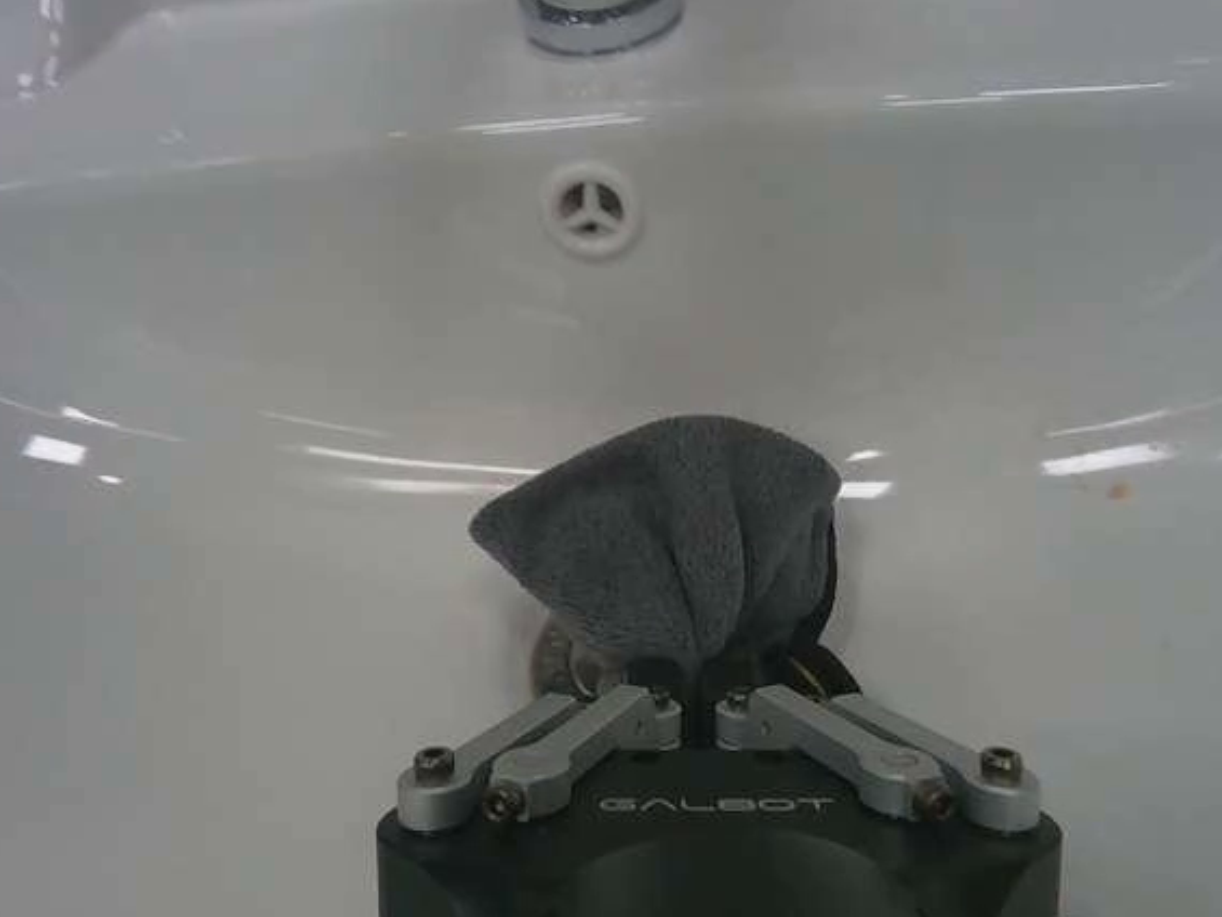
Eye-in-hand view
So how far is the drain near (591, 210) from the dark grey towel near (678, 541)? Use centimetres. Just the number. 9.8
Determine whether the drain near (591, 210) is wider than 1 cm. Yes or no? Yes
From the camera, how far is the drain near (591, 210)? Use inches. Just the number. 8.8
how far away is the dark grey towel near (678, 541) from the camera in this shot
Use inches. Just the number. 7.1
